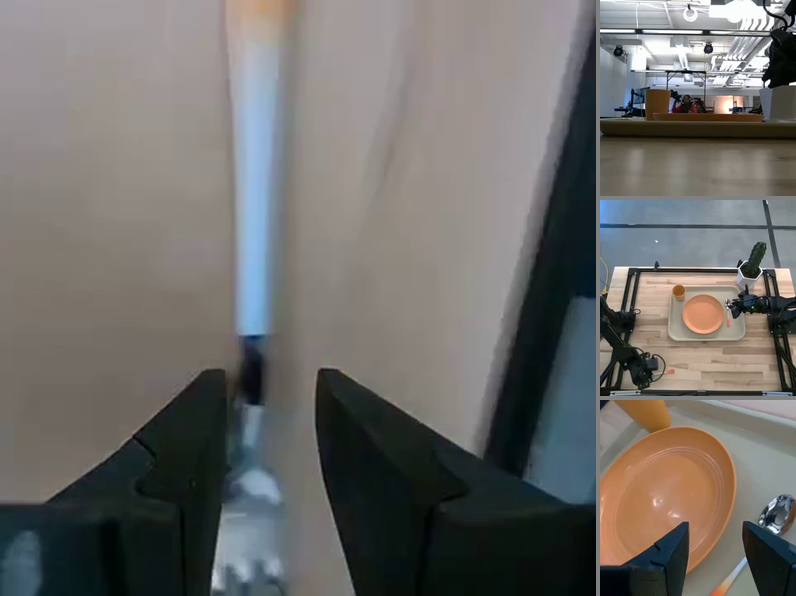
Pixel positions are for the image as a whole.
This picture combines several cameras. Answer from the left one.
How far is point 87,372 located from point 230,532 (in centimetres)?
5.1

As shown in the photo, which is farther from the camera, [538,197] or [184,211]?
[538,197]

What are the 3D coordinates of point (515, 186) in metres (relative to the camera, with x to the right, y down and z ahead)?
(0.056, -0.029, 0.149)

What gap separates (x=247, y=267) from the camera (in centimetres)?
11.4

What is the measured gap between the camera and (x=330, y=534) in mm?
135

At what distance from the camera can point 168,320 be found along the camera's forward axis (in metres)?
0.11

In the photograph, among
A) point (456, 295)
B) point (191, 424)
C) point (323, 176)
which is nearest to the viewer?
point (191, 424)

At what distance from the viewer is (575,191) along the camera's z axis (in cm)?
16.0

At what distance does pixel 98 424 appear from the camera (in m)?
0.10

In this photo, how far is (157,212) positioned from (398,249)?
0.195ft

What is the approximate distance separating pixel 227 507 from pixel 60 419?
0.144 ft

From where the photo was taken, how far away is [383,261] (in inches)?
5.17

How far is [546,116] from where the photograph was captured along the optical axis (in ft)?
0.49

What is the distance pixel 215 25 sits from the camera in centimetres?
10.4

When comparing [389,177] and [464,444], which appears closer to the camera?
[389,177]

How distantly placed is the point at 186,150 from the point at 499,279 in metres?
0.09

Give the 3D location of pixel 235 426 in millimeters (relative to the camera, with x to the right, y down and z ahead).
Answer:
(-14, 29, 118)
